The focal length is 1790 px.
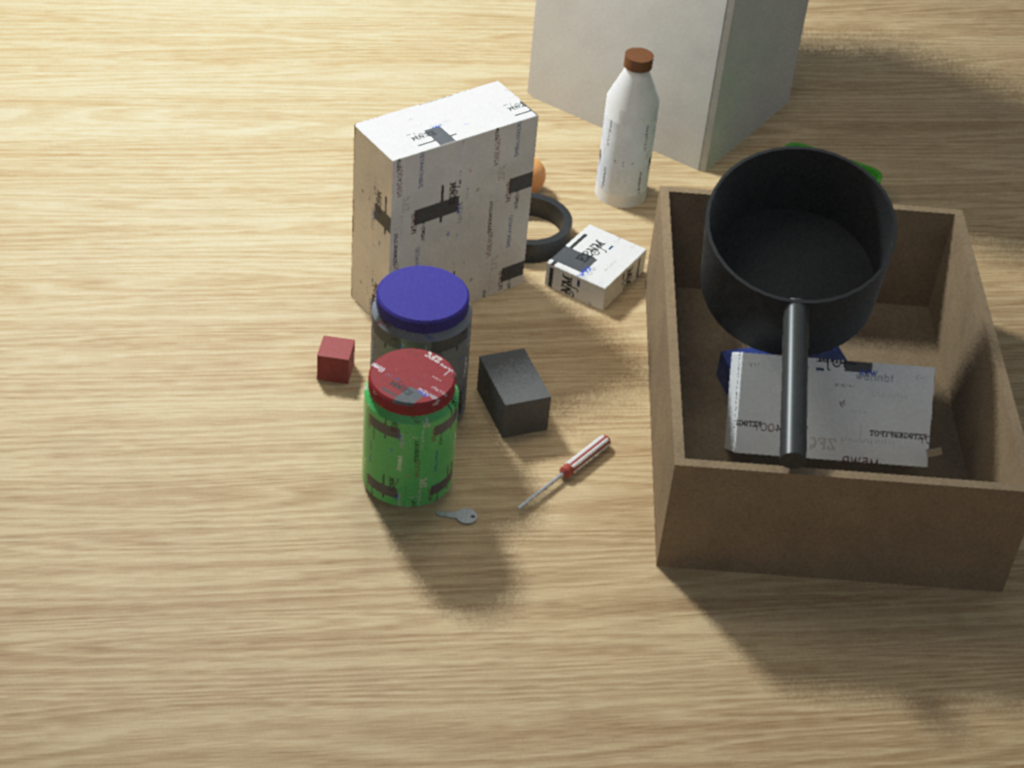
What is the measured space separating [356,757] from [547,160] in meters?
0.843

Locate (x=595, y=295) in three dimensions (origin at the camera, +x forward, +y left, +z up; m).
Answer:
(1.790, -0.084, 0.089)

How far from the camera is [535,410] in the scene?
163.4cm

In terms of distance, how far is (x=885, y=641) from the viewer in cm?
148.9

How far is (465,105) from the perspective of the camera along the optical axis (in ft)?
5.550

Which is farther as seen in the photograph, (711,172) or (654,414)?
(711,172)

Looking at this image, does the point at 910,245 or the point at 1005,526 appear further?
the point at 910,245

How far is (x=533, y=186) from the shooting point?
191.7cm

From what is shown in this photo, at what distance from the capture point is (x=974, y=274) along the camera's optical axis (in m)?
1.686

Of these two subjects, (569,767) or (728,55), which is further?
(728,55)

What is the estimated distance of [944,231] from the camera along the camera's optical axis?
1.774 metres

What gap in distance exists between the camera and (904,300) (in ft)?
6.011

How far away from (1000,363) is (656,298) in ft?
1.067

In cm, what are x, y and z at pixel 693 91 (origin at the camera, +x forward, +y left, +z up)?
(194.8, -19.8, 31.8)

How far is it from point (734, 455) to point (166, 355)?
542mm

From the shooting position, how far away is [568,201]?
1937mm

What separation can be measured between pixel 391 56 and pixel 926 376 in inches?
33.14
